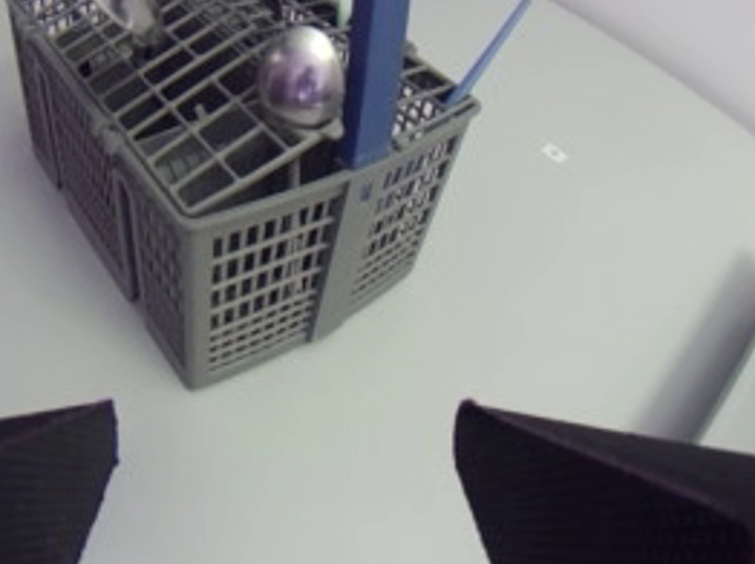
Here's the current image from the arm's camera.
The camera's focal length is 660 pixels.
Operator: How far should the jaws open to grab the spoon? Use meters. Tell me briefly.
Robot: I'd say 0.028 meters.
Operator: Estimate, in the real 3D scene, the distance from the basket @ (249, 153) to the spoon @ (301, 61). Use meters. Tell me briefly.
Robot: About 0.037 meters, straight-line.
